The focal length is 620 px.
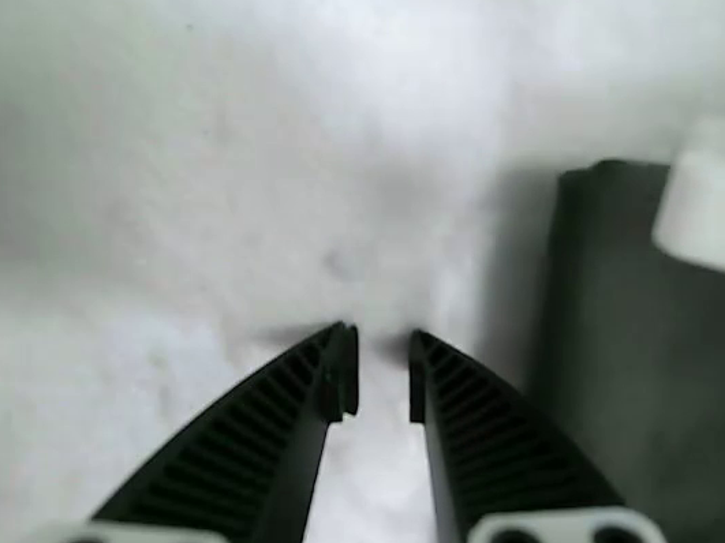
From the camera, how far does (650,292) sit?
0.341 ft

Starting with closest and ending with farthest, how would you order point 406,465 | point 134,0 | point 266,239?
1. point 134,0
2. point 266,239
3. point 406,465

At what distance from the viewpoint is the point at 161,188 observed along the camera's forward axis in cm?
10.5

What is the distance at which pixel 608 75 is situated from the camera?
0.092m

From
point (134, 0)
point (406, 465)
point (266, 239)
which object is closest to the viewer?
point (134, 0)

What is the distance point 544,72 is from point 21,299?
101 mm

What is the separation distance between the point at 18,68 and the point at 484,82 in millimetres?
70

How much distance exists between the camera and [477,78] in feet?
0.304

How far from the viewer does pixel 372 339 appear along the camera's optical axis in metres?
0.120

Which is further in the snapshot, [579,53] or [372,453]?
[372,453]

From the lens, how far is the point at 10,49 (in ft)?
0.303

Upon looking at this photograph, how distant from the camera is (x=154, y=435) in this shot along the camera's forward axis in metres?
0.135

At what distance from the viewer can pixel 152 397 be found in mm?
127

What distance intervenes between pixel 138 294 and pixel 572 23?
8.7cm

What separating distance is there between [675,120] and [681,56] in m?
0.011

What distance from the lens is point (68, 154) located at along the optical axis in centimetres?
10.0

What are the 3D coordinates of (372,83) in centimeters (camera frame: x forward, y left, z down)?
(9.3, -0.1, -2.9)

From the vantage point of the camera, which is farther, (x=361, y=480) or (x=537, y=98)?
(x=361, y=480)

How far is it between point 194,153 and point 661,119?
2.98 inches

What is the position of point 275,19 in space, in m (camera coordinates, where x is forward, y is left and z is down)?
(0.089, 0.013, -0.036)

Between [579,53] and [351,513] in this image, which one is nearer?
[579,53]

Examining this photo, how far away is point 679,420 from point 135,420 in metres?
0.109

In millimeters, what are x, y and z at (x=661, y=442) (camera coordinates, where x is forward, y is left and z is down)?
(122, -59, 34)
